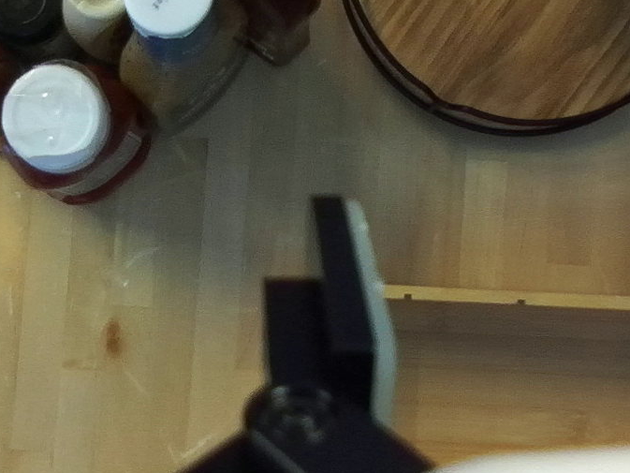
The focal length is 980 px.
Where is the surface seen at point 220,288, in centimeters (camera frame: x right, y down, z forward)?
(-6.2, 3.4, 63.7)

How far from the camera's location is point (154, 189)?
636 mm

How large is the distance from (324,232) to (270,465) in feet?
0.17

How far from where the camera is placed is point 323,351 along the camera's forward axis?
0.409 ft

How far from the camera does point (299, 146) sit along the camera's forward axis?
64.4 centimetres

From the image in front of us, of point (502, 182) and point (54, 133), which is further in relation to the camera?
point (502, 182)

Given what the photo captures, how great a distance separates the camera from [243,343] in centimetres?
63.7

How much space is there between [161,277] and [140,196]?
0.06 metres

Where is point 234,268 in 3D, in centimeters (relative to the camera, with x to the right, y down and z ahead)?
(-5.3, 2.1, 63.8)

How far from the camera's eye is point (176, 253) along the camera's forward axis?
0.64 m

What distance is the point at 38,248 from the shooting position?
629 mm

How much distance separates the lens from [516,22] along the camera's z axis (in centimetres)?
63.2

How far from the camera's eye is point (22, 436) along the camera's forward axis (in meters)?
0.62

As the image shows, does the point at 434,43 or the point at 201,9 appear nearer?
the point at 201,9

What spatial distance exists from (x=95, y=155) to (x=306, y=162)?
180 millimetres

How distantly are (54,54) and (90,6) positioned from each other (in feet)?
0.19

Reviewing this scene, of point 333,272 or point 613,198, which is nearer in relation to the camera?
point 333,272

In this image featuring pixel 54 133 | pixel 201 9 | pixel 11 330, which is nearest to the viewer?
pixel 201 9

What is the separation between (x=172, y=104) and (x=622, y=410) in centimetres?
34.4

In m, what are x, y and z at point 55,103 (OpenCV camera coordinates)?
(-0.131, -0.067, 0.483)

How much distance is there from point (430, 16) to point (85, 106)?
9.72 inches

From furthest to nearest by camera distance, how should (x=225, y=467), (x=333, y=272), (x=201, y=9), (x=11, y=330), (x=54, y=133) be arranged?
(x=11, y=330) > (x=54, y=133) > (x=201, y=9) > (x=333, y=272) > (x=225, y=467)

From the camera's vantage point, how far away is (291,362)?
0.13 meters
